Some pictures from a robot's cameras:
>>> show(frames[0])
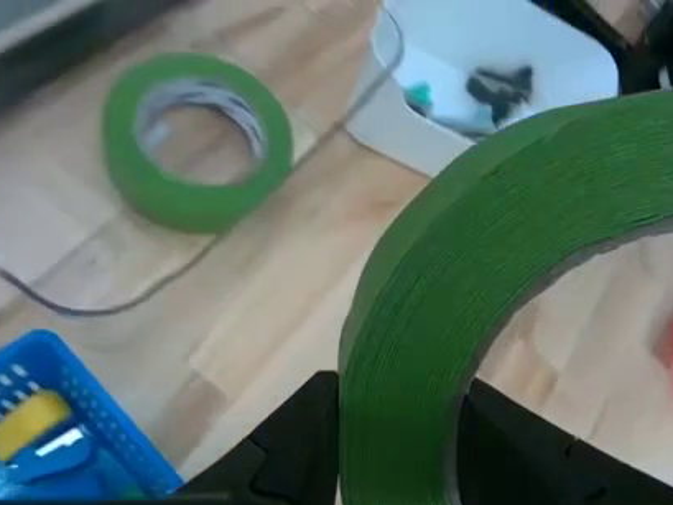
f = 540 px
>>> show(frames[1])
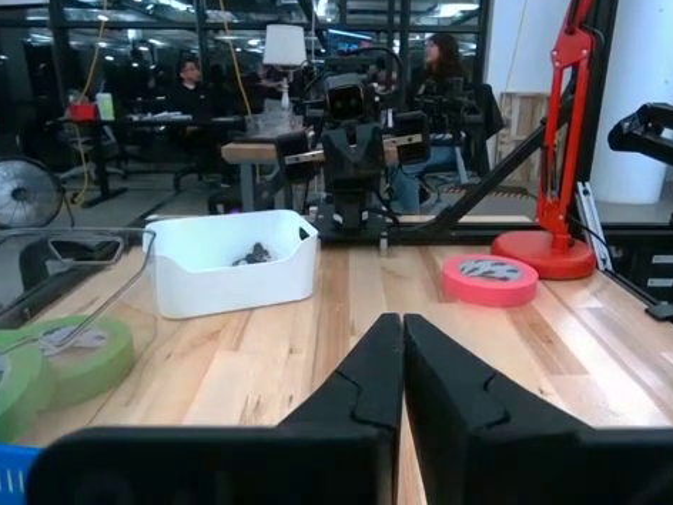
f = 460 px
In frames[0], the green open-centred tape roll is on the left.
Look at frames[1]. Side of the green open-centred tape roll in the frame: left.
